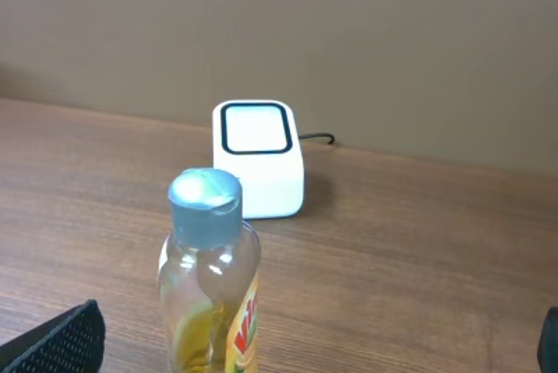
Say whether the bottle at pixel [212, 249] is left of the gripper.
yes

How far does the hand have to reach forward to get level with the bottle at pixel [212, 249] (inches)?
3.5 inches

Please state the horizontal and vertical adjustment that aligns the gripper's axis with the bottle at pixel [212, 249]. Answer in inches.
left: 1.9 inches / down: 1.7 inches

